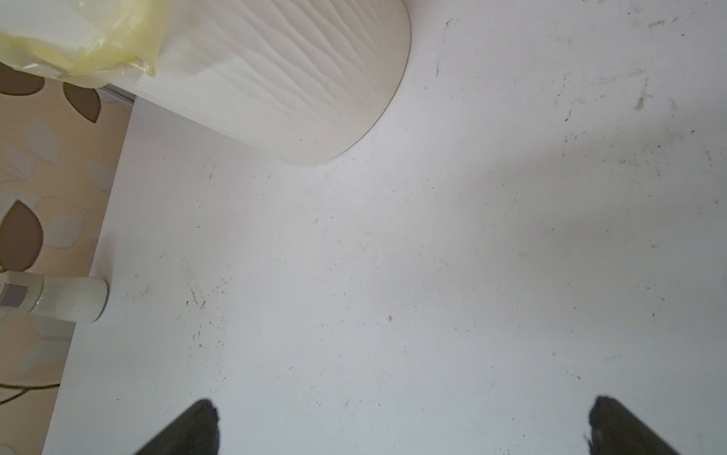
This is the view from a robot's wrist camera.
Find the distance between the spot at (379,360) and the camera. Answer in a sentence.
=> The distance between the lens and the spot at (379,360) is 30.4 centimetres.
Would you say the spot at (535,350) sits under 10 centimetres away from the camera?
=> No
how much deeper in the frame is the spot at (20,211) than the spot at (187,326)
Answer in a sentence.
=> The depth gap between the spot at (187,326) and the farther spot at (20,211) is 22.0 centimetres.
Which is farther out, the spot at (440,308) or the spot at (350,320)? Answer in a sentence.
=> Between the spot at (350,320) and the spot at (440,308), the one that lies farther from the camera is the spot at (350,320).
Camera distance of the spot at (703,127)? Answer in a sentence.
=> The camera is separated from the spot at (703,127) by 20.2 centimetres.
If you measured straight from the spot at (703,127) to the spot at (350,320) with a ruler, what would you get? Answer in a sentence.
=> The spot at (350,320) lies at a distance from the spot at (703,127) of about 28.3 centimetres.
